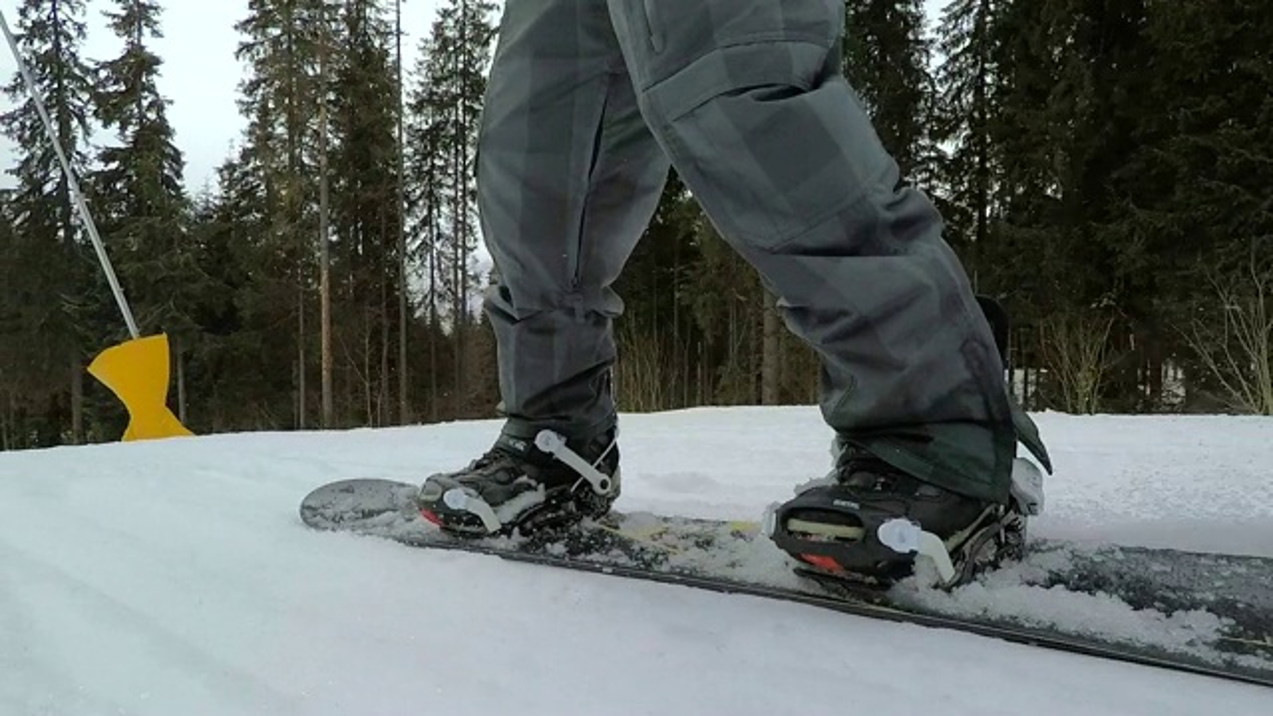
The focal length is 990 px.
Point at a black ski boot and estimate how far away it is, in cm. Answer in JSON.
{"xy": [900, 524], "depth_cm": 100.6}
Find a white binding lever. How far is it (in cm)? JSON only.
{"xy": [573, 460], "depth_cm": 136.7}
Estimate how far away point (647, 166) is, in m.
1.405
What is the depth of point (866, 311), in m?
1.045
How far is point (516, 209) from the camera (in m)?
1.378
